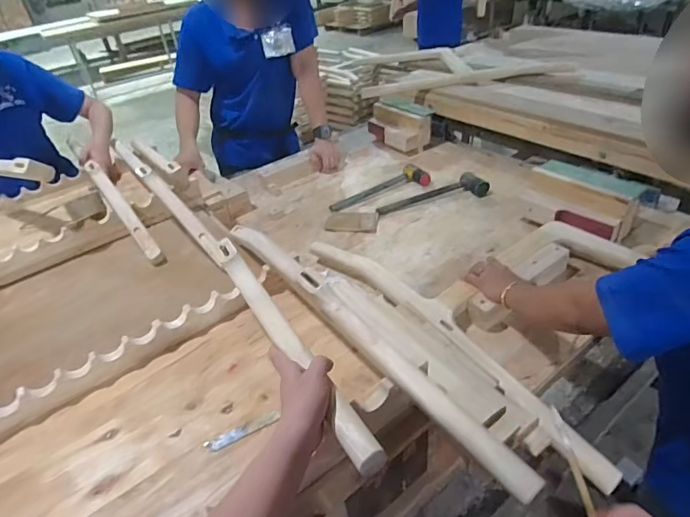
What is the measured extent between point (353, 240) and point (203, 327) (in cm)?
56.1

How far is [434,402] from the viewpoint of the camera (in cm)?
52.4

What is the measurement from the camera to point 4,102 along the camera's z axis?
1232 mm

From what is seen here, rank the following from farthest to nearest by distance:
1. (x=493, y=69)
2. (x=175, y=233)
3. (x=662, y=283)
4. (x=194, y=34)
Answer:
(x=493, y=69)
(x=194, y=34)
(x=175, y=233)
(x=662, y=283)

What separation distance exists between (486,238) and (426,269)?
19.3cm

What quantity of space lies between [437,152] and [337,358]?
1068mm

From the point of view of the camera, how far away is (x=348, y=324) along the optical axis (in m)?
0.634

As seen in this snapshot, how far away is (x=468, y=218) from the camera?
4.066ft

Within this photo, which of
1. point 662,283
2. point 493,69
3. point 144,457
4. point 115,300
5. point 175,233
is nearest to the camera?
point 662,283

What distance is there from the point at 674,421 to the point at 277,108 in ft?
4.611

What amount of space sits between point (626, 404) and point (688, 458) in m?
0.825

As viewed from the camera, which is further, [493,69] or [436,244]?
[493,69]

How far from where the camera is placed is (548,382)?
0.801 metres

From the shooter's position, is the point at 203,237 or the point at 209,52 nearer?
the point at 203,237

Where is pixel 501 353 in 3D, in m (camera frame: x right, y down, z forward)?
(0.300, 0.181, 0.857)

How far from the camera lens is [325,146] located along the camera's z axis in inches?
59.31

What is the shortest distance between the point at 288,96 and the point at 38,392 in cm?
124.4

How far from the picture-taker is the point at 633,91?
1349 millimetres

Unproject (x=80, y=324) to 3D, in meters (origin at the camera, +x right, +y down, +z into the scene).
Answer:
(-0.513, 0.127, 0.869)

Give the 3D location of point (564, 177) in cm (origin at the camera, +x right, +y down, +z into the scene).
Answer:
(55.0, -20.4, 112.4)

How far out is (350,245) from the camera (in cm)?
120.5

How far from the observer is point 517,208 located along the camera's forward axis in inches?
49.66

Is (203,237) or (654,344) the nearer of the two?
(654,344)
